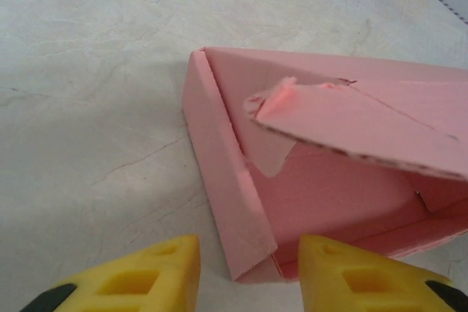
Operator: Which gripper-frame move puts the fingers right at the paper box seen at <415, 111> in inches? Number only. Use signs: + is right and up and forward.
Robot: [+1.3, +2.0, -0.5]
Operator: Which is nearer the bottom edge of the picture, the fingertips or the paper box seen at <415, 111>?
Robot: the fingertips
